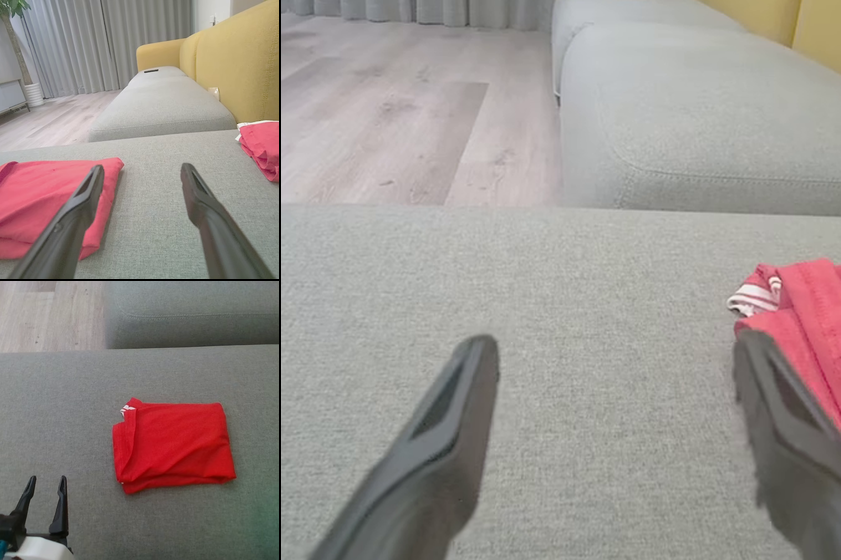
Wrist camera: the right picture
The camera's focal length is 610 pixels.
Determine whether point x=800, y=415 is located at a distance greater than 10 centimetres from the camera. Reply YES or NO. NO
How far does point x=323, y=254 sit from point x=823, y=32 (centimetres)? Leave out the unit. 141.0
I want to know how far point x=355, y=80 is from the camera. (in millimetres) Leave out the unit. 2351
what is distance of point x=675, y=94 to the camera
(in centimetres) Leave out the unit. 88.4
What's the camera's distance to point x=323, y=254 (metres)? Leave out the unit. 0.399
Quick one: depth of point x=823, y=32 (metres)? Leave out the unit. 1.422
